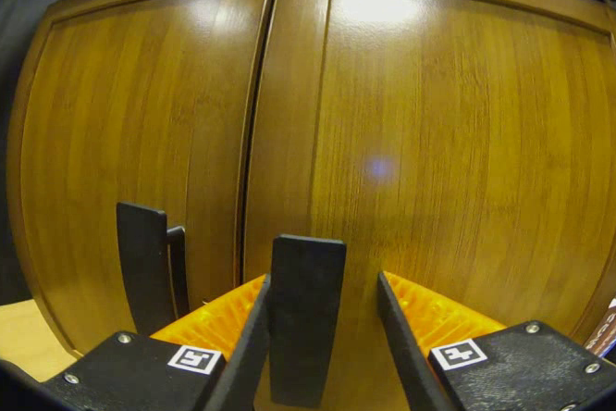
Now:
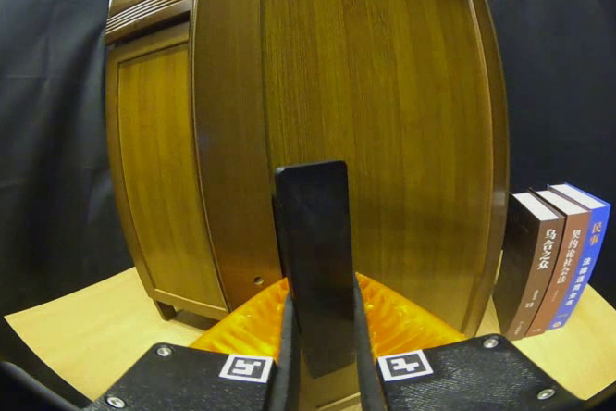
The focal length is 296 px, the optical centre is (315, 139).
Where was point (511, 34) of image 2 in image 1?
hidden
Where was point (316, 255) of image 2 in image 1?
moved
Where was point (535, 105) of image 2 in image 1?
hidden
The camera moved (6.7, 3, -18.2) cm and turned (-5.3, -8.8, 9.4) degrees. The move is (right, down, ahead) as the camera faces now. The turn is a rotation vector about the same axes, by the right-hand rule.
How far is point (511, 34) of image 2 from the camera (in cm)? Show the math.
In image 1: hidden, so can't triangulate
Depth ≈ 66.7 cm
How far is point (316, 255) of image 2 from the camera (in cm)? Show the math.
In image 1: it moved, so can't triangulate
Depth ≈ 11.9 cm
